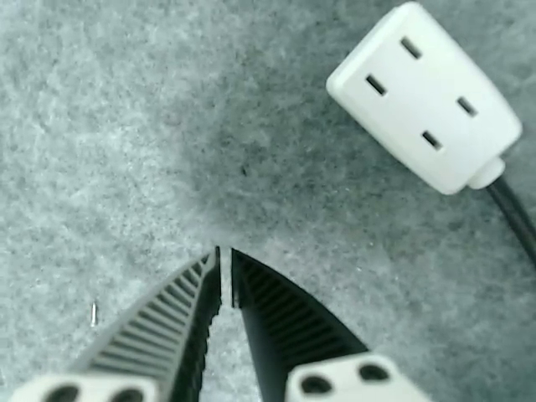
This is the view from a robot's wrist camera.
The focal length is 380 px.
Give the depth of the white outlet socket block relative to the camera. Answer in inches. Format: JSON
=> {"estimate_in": 4.0}
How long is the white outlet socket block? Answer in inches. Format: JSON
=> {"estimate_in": 2.2}
